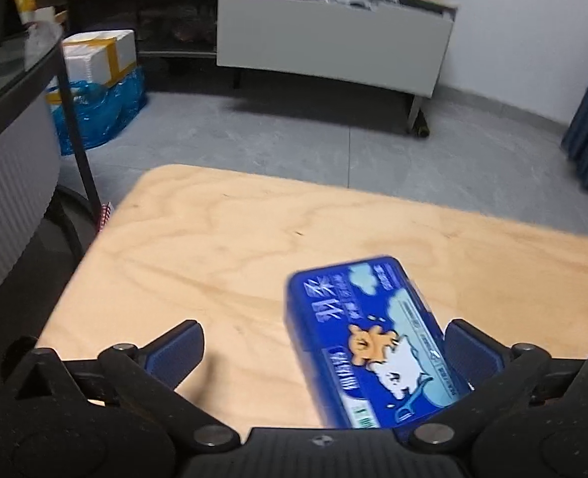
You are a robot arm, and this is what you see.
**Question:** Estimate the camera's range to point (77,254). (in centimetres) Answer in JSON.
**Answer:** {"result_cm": 66.6}

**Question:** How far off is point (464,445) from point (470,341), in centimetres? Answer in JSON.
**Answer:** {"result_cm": 5.9}

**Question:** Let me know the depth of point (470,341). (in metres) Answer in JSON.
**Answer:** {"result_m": 0.108}

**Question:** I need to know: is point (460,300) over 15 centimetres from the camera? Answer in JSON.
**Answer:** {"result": true}

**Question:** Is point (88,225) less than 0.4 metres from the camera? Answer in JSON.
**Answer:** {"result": false}

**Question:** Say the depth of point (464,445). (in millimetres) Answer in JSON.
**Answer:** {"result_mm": 56}

